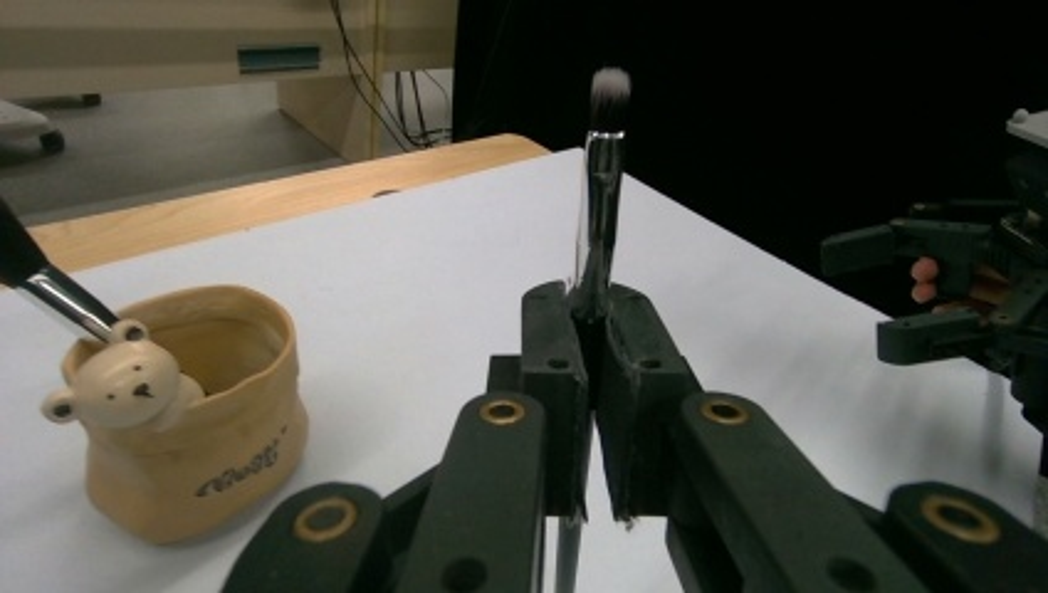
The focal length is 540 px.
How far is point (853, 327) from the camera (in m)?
0.46
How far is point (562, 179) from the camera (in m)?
0.58
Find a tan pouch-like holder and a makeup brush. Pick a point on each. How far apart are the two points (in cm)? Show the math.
Tan pouch-like holder: pixel (179, 470), depth ≈ 19.7 cm
Makeup brush: pixel (30, 275), depth ≈ 18.0 cm
Offset in the image plane ≈ 8.2 cm
Depth offset = 19.7 − 18.0 = 1.7 cm
Total distance = √(offset in the image plane² + depth offset²) = √(8.2² + 1.7²) = 8.4 cm
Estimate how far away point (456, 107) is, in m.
1.53
